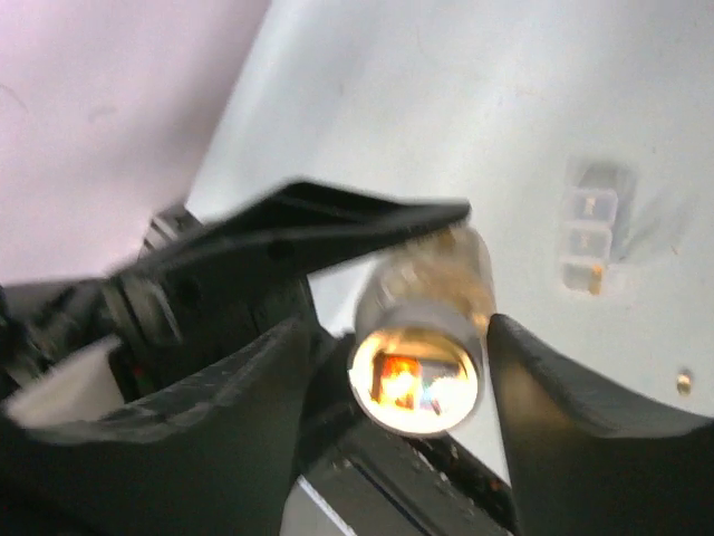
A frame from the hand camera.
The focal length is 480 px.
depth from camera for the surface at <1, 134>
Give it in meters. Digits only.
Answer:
0.555
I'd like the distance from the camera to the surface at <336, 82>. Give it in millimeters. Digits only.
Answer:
555
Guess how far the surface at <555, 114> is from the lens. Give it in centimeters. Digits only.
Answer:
41.0
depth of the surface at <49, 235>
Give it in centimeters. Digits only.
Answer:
64.6
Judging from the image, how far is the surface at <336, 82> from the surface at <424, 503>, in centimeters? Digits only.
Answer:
46.0
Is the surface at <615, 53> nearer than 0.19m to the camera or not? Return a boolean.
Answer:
False
